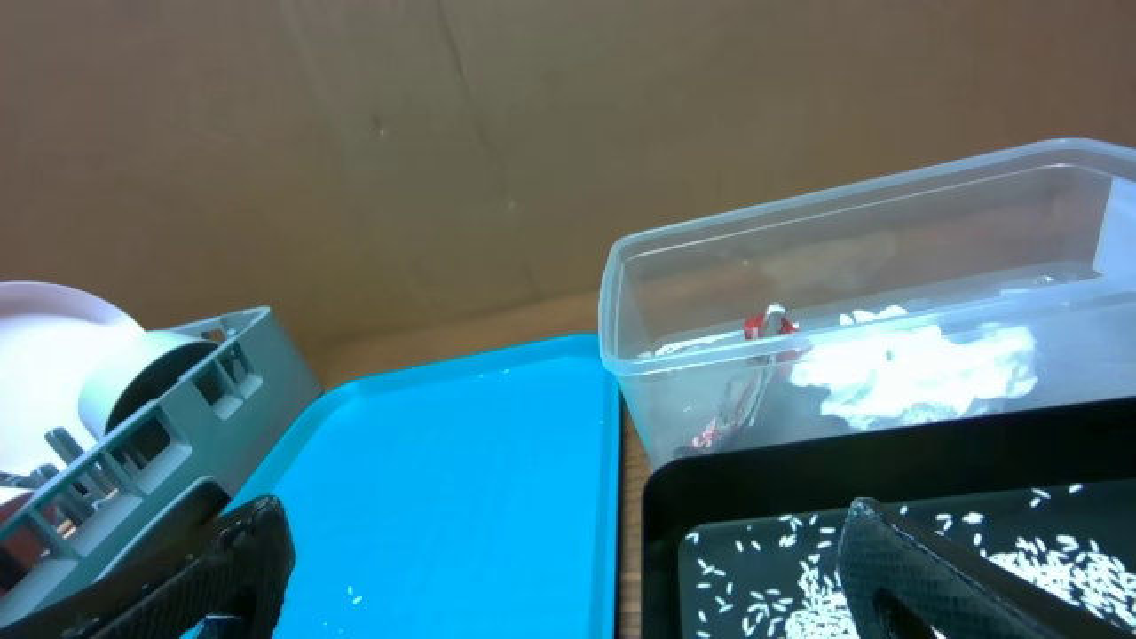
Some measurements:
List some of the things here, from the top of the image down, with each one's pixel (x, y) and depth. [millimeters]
1. clear plastic container: [1005, 279]; 419 mm
2. white plate: [52, 336]; 537 mm
3. white cup: [142, 366]; 439 mm
4. black tray: [1088, 442]; 259 mm
5. gray dish rack: [181, 455]; 438 mm
6. blue tray: [476, 496]; 384 mm

